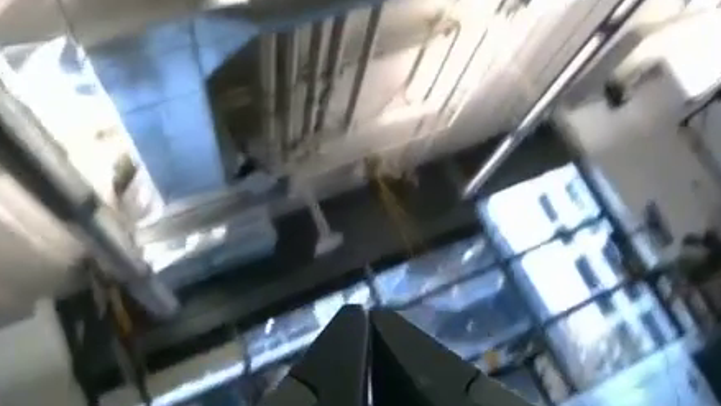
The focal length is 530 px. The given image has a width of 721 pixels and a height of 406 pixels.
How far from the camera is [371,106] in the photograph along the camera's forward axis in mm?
3863

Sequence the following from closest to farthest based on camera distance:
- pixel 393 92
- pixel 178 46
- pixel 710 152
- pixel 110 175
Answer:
pixel 178 46 → pixel 110 175 → pixel 393 92 → pixel 710 152

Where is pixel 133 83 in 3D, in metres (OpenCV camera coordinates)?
(-1.035, -0.545, 2.413)

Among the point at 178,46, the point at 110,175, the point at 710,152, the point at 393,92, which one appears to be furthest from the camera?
the point at 710,152

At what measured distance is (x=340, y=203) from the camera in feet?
16.300

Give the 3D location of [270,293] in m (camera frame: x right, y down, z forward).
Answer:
(-0.793, 0.791, 4.605)

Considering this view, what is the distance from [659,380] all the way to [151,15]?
167.57 inches

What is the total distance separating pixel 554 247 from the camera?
15.235 ft

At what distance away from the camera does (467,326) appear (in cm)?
459.7

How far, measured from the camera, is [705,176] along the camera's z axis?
435.9 cm

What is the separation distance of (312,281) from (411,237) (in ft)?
3.131

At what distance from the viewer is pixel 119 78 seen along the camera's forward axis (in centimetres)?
234.0

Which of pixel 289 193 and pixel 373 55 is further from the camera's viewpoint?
pixel 289 193

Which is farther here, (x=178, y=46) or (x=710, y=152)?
(x=710, y=152)

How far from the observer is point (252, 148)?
12.416 ft

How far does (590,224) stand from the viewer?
15.207 feet

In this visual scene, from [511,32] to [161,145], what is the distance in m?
2.358

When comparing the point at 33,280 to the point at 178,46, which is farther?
the point at 33,280

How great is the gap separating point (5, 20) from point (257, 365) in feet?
10.681

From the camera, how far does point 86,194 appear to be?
244.5 cm

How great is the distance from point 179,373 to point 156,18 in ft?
10.508

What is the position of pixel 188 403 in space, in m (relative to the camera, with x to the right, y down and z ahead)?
(-1.448, 1.681, 4.303)

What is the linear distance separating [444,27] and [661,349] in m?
2.995
